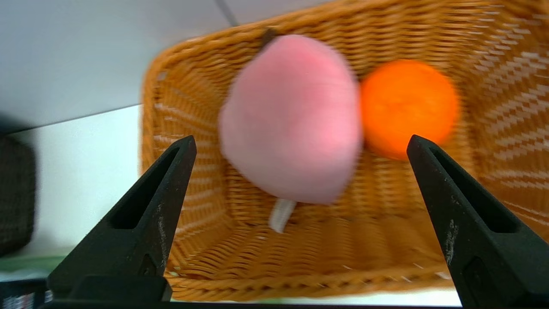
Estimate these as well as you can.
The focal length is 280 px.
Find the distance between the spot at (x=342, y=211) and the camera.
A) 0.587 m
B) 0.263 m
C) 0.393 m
B

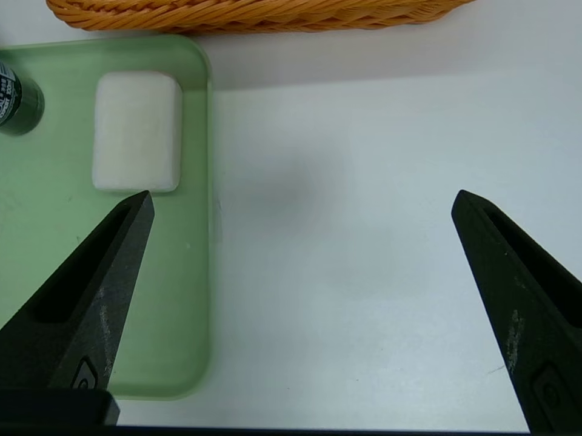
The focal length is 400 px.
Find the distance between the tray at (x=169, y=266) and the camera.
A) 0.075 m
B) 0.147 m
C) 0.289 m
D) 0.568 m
C

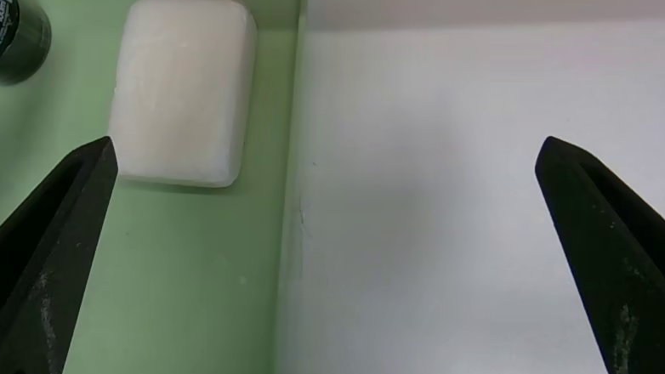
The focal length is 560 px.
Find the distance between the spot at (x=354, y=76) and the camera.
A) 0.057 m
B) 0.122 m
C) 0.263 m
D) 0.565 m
C

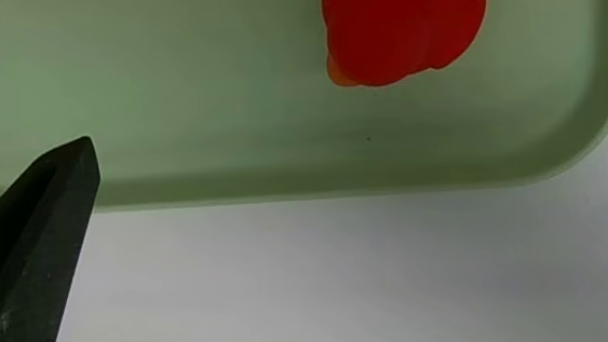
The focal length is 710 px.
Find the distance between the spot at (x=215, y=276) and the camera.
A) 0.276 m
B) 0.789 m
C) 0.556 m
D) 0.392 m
A

